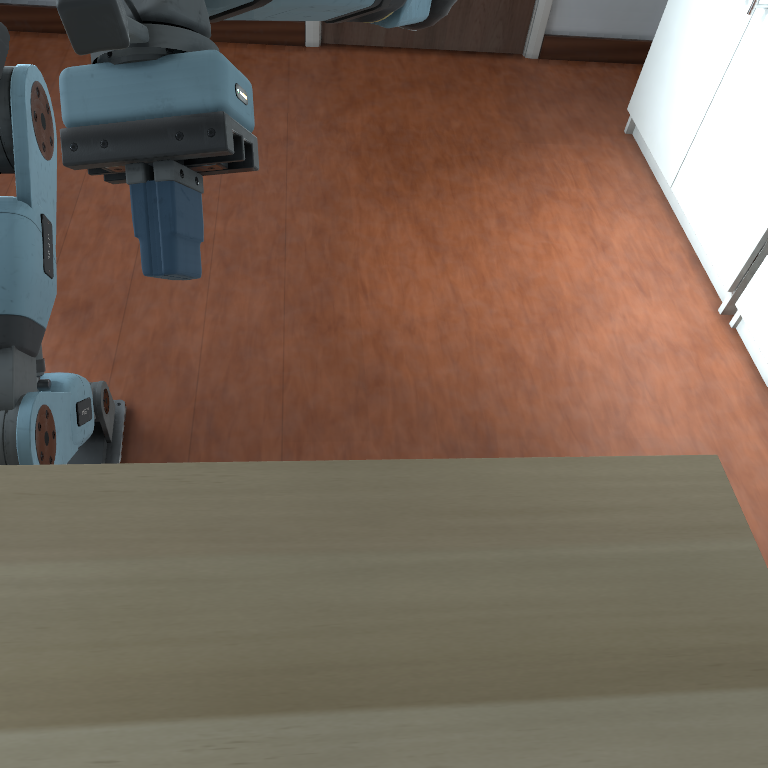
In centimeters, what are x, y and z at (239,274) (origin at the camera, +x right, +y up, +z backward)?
(-37.6, 28.5, -184.7)

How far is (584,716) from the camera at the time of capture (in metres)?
0.513

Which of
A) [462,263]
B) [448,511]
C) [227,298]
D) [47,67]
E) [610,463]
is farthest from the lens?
[47,67]

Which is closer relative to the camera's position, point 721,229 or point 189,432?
point 189,432

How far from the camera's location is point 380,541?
1.924 feet

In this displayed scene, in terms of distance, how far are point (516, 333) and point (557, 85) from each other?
133.4 cm

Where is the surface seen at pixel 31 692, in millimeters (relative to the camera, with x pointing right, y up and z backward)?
(-243, -213, -490)

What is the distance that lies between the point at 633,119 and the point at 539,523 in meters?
2.138

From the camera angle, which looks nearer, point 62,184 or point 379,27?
point 62,184

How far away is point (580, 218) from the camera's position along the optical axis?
2134 mm

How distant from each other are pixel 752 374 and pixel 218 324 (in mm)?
1334

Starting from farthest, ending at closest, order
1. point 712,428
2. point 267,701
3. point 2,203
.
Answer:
point 712,428 > point 2,203 > point 267,701

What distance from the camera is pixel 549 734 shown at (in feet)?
1.650

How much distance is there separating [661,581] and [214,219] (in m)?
1.678

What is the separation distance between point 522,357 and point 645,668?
1251 mm

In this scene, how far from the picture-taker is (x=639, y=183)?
2281 mm

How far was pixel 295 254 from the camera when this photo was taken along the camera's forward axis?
1916mm

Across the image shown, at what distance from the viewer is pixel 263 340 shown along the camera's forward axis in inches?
67.26

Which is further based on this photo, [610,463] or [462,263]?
[462,263]

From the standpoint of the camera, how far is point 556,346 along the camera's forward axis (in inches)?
70.23

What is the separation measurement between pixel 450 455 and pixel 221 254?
0.837 metres

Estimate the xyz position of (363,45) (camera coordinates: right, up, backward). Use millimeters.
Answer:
(-78, 1291, -2710)

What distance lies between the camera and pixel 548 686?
0.524 metres
